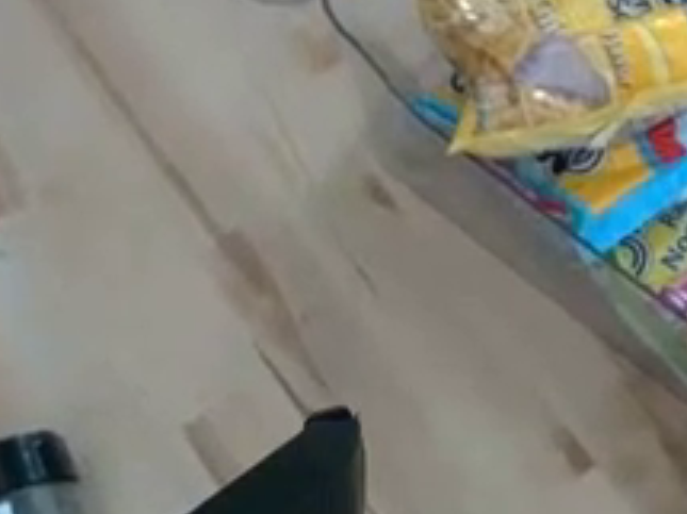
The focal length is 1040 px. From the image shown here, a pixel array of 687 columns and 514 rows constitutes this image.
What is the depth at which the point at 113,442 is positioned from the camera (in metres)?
0.435

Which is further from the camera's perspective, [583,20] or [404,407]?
[404,407]

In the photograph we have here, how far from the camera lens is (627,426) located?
41.9 cm

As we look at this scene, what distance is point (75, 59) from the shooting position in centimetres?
51.3

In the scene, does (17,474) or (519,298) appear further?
(519,298)

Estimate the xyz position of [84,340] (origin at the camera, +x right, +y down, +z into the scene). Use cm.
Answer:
(-10.8, 3.6, 45.4)

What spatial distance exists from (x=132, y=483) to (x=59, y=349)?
6.8cm

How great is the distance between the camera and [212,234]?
47.0 cm

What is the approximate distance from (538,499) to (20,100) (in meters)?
0.300

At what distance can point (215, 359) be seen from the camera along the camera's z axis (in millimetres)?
446

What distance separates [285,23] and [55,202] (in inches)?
5.41

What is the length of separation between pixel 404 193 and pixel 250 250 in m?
0.073

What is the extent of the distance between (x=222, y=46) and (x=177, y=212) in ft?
0.293

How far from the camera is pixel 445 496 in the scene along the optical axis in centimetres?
41.4

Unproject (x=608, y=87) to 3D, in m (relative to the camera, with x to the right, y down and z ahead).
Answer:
(0.095, -0.060, 0.365)

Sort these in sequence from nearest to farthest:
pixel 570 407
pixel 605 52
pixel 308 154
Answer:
pixel 605 52, pixel 570 407, pixel 308 154

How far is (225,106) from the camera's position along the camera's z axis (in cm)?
49.6

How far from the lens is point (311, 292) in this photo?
45.4 cm

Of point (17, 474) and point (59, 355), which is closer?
point (17, 474)

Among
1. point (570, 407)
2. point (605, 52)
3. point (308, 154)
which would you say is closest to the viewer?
point (605, 52)

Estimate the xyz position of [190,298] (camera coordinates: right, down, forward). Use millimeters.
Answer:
(-65, 18, 458)

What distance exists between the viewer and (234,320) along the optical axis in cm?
45.2

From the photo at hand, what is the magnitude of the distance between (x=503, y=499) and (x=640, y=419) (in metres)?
0.067
